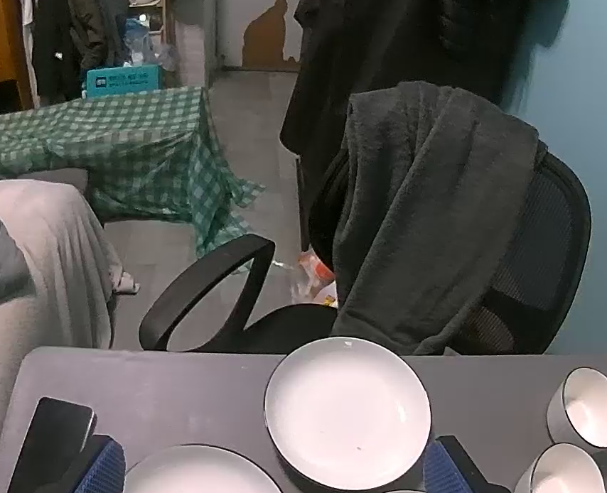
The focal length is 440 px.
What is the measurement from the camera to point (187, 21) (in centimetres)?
202.7

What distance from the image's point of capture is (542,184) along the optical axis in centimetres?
51.8

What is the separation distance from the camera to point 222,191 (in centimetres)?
158.3

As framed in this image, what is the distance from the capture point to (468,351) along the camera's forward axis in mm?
661

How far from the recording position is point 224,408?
415 mm

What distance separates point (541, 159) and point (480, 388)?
294mm

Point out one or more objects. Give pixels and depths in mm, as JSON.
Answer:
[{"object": "black phone", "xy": [50, 447], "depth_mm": 349}, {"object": "grey table", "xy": [146, 388], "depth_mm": 420}, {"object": "black office chair", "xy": [549, 243], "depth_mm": 522}]

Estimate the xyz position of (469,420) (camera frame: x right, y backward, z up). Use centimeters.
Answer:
(18.6, -43.1, -18.3)

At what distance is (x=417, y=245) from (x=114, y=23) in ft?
5.386

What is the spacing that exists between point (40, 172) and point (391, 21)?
1203 millimetres

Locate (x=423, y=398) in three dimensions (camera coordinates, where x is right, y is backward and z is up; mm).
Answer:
(120, -400, -145)

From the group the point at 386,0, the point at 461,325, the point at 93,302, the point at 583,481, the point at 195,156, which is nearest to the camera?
the point at 583,481

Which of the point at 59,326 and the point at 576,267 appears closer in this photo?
the point at 576,267

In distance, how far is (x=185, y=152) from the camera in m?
1.408

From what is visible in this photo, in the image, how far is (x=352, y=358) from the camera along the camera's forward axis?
1.446 ft

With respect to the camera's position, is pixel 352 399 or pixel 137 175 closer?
pixel 352 399

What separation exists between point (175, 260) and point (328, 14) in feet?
3.037

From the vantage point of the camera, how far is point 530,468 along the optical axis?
1.149 ft
